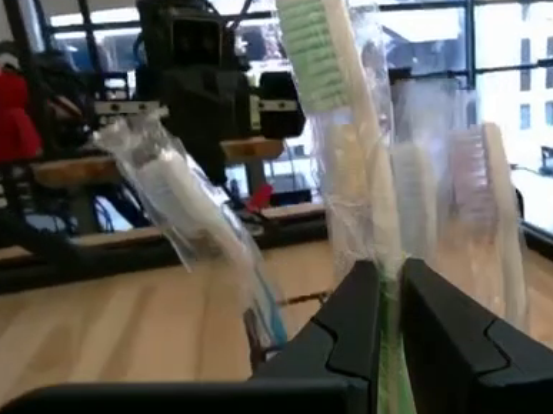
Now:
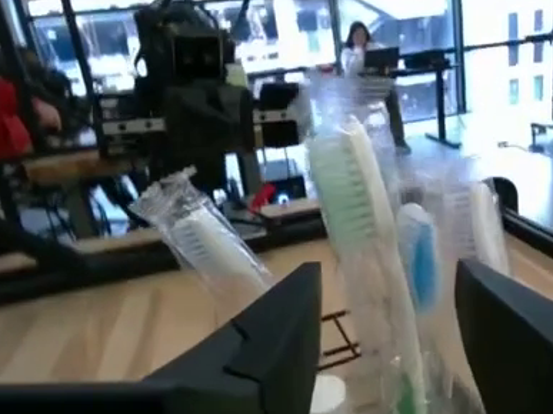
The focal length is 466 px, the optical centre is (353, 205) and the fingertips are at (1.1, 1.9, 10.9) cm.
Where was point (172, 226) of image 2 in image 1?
[139, 166]
